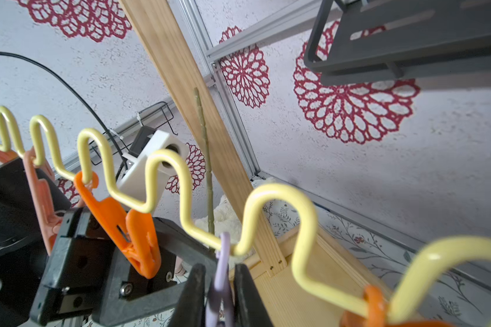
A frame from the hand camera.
If this photo were rotated 180 degrees, which side of the red flower at [355, 112] would the orange clothespin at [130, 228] be on: right or left?
Answer:
Right
Scanning the gripper right-to-left across the camera view, does it line up with the red flower at [355, 112] after or before crossing where it is now?
Answer:
Before
Does hugging the right side of the frame give less or more clearance from the orange clothespin than hugging the left side?
Answer:
More
In a depth visualization where nearer surfaces are drawn brighter, which would appear brighter, the orange clothespin or the red flower at [355, 112]?
Answer:
The orange clothespin
